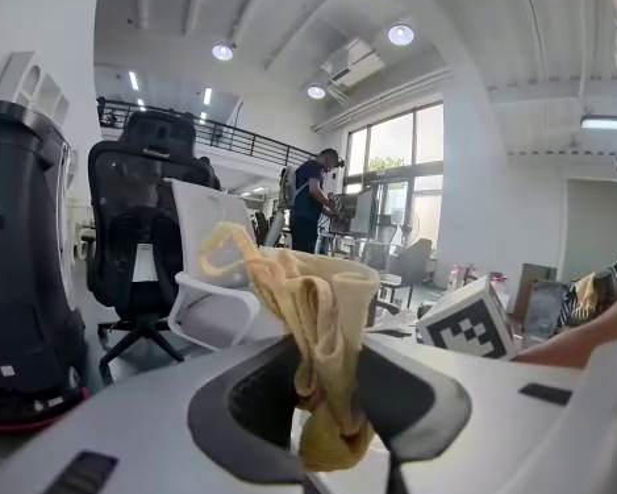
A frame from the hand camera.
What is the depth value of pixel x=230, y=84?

4.740m, roughly.

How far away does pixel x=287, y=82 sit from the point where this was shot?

The depth is 5.282m.

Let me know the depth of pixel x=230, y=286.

That's 0.881m.

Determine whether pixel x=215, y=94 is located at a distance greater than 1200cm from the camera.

Nope.

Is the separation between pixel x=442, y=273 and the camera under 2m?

Nope.

